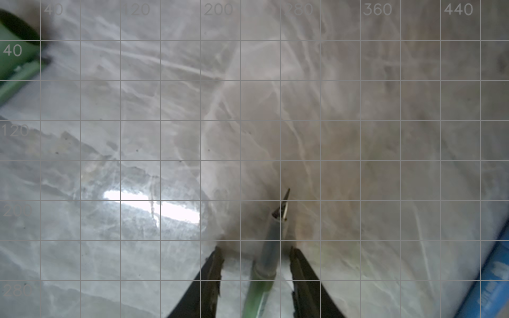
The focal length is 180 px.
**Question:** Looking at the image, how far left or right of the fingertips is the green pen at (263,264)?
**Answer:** 6 mm to the right

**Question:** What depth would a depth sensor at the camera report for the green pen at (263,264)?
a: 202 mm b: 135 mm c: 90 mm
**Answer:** c

